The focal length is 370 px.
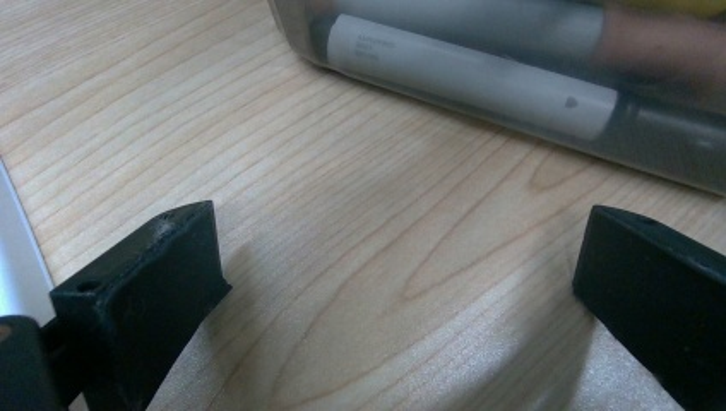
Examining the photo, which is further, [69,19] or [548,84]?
[69,19]

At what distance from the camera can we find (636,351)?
7.2 centimetres

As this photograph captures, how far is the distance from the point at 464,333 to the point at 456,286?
0.012 meters

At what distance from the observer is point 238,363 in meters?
0.089

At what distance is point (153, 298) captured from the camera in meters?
0.064

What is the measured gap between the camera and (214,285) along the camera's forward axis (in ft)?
0.287

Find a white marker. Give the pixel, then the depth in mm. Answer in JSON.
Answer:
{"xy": [470, 77], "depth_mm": 105}

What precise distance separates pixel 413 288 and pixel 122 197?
0.087 metres

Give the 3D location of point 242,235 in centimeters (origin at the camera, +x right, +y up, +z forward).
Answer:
(-3.3, -0.8, 10.3)

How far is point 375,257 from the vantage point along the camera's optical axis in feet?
0.330

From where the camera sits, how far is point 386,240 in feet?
0.337

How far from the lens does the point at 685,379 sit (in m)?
0.064

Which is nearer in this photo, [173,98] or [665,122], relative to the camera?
[665,122]

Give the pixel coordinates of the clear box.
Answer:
(514,95)

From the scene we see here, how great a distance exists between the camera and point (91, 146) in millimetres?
115

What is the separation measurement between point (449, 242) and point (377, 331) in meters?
0.031

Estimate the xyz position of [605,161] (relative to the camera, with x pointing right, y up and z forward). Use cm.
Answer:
(7.5, 1.4, 11.4)

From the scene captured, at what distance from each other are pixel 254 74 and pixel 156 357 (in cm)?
9.5

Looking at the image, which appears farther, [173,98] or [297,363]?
[173,98]
